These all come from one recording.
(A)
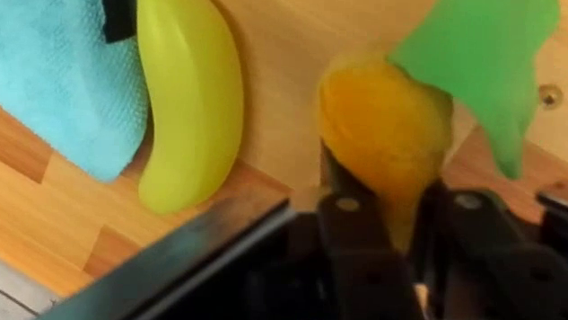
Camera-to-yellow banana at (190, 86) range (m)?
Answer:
0.205 m.
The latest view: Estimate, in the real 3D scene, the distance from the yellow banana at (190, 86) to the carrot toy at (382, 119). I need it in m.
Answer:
0.084 m.
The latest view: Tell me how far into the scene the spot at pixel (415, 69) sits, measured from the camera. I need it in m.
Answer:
0.140 m.
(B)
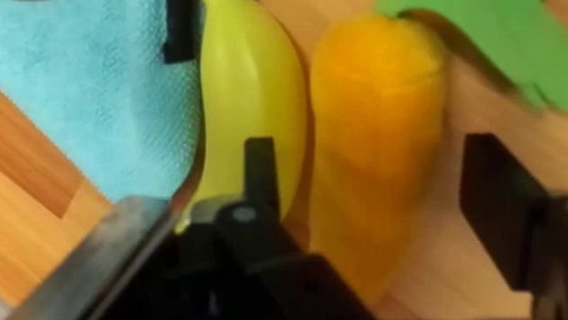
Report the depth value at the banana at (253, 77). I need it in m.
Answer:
0.181 m.
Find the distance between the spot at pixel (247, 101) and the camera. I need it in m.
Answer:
0.182 m.
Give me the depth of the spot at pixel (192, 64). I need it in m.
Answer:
0.195 m.
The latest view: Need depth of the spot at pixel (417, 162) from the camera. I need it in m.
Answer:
0.178 m.
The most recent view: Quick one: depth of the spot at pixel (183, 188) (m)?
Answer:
0.213 m.
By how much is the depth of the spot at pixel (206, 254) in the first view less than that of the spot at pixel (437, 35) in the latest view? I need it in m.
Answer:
0.071 m.
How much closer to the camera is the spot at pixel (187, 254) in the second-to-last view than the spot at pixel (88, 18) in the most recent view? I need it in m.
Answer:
0.099 m.
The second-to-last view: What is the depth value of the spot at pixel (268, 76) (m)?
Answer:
0.222 m.
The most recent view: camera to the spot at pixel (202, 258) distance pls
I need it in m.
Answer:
0.122 m.
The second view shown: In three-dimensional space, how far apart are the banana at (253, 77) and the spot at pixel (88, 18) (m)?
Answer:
0.064 m.
